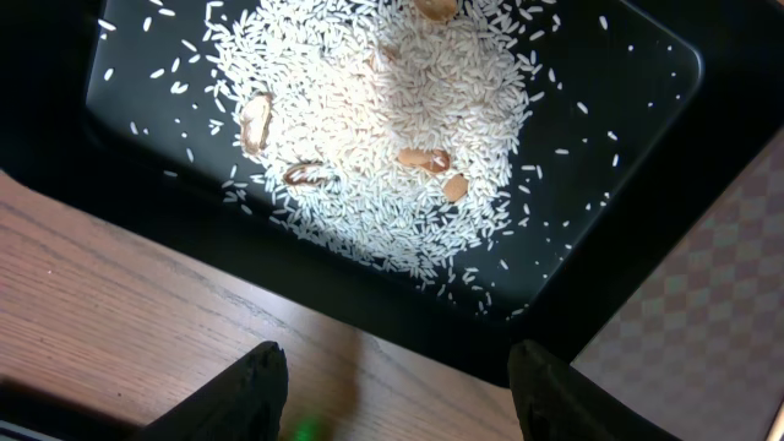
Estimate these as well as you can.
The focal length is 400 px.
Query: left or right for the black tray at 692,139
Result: right
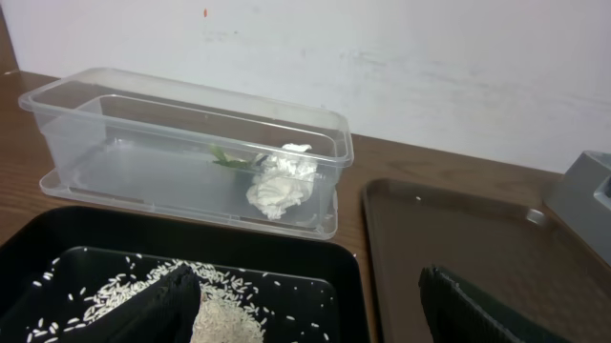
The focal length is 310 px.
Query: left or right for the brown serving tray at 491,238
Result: right
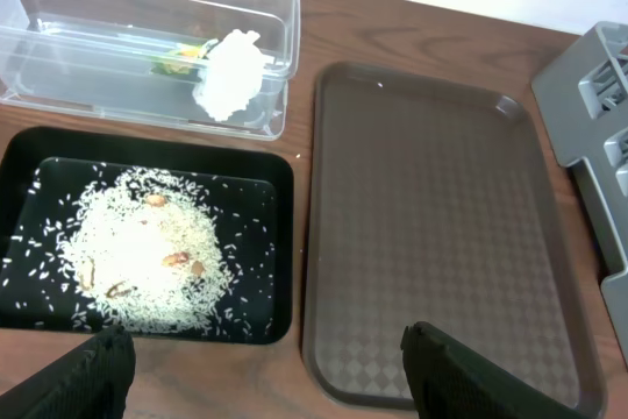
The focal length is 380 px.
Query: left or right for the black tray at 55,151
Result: left
